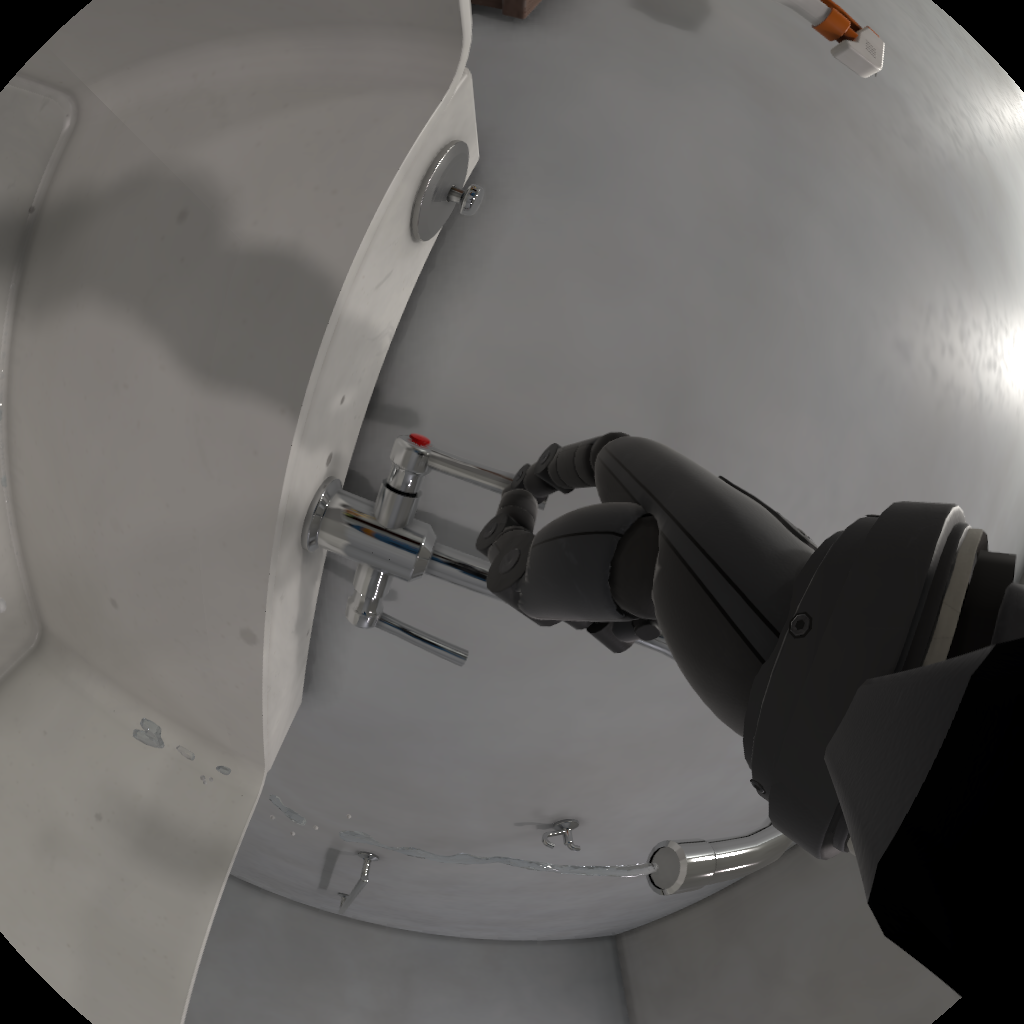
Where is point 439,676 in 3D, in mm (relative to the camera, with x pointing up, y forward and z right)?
(-169, 382, -75)

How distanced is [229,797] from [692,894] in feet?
5.45

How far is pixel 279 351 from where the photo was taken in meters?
0.15

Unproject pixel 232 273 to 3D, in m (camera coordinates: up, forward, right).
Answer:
(0.113, 0.132, -0.132)

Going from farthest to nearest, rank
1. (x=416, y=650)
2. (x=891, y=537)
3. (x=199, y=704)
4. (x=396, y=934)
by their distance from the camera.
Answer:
(x=396, y=934), (x=416, y=650), (x=199, y=704), (x=891, y=537)

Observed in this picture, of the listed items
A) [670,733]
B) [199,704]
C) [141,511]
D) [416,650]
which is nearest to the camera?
[141,511]

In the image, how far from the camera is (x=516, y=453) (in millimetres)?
303

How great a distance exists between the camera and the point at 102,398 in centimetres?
14.0

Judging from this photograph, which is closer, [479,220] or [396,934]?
[479,220]

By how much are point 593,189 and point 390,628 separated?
0.37 metres

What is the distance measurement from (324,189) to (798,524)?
0.46 m

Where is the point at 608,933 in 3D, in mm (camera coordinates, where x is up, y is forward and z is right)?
(-2109, 1147, 483)

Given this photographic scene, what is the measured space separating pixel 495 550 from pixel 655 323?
23.3 cm

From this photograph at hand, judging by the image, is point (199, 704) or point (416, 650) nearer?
point (199, 704)

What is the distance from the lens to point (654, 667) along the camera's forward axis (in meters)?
0.39

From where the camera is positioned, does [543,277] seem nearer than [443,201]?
No

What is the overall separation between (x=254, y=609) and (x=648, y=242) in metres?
0.37

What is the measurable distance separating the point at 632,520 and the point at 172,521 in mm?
243

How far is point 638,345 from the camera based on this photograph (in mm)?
274

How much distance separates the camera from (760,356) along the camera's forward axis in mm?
276

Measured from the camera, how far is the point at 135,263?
4.56 inches

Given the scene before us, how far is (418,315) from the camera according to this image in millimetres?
262

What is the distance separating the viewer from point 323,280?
5.56 inches
